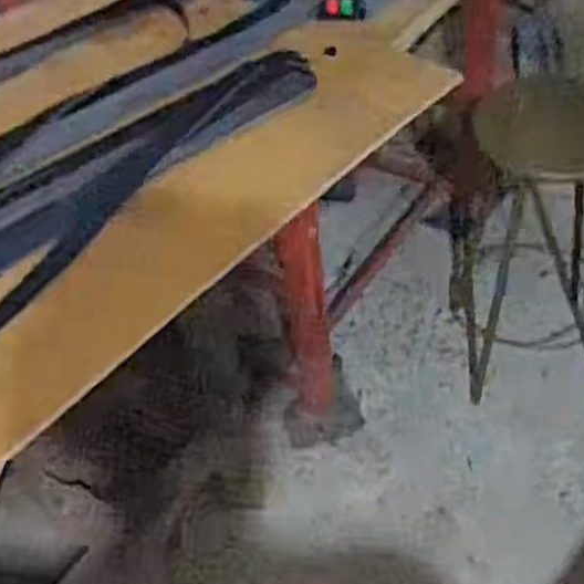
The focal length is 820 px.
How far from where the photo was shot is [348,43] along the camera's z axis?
1266 millimetres

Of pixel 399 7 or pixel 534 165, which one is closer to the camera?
pixel 399 7

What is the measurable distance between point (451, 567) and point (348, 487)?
0.827ft

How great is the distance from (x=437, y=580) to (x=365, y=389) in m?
0.42

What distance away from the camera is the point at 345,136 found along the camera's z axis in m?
1.12

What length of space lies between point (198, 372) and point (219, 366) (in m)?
0.04

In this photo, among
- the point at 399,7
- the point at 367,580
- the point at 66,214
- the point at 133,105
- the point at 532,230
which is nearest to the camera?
the point at 66,214

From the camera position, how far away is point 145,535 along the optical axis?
4.974 feet

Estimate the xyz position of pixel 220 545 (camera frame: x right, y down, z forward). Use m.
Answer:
(-0.137, 0.489, 1.571)

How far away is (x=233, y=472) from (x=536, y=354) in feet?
2.22

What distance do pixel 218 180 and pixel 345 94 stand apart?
257mm

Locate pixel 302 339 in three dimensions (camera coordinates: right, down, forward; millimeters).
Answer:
(21, 91, 1579)

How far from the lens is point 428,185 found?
2.04 meters

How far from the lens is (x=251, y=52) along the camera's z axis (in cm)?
125.0

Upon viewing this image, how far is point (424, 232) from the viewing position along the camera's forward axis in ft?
6.64

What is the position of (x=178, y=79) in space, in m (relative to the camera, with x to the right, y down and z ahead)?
(-0.167, -0.313, 1.228)

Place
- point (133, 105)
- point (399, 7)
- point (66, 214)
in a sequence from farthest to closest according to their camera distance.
1. point (399, 7)
2. point (133, 105)
3. point (66, 214)

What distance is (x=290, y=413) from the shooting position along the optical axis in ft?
5.36

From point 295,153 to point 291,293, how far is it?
502 millimetres

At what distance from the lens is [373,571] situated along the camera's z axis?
61.72 inches

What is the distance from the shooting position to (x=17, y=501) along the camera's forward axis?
141.8 cm

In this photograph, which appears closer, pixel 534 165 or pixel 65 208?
pixel 65 208

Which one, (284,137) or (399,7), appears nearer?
(284,137)
